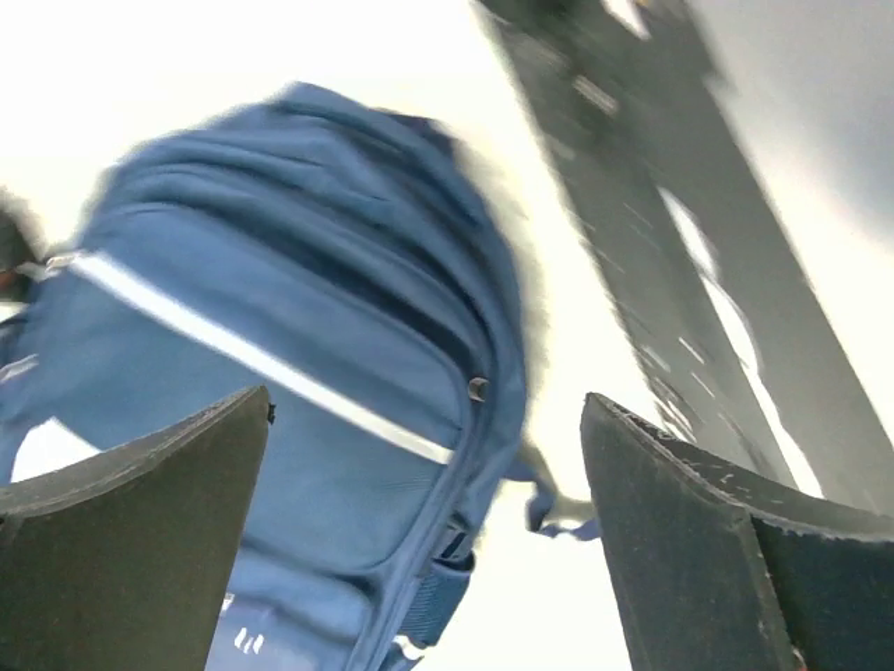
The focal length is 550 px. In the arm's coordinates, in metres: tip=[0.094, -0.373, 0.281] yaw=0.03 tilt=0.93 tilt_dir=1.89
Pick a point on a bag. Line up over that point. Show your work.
Bag: pixel (280, 364)
Where the gripper would land: (568, 364)
Gap right in the picture: about -0.139 m
Gap up in the picture: about 0.002 m
Picture right, in the arm's axes = (cos(yaw), sin(yaw)) = (cos(0.03), sin(0.03)) = (1.000, 0.030)
Picture up, in the arm's axes = (-sin(yaw), cos(yaw)) = (-0.030, 1.000)
Move = gap right * picture right + gap up * picture up = -0.139 * (1.000, 0.030) + 0.002 * (-0.030, 1.000) = (-0.139, -0.002) m
New position = tip + move = (0.094, -0.373) + (-0.139, -0.002) = (-0.045, -0.375) m
Distance to move = sqrt((-0.139)^2 + (-0.002)^2) = 0.139 m
Lined up already (within 0.02 m)? 0.139 >= 0.02, so no
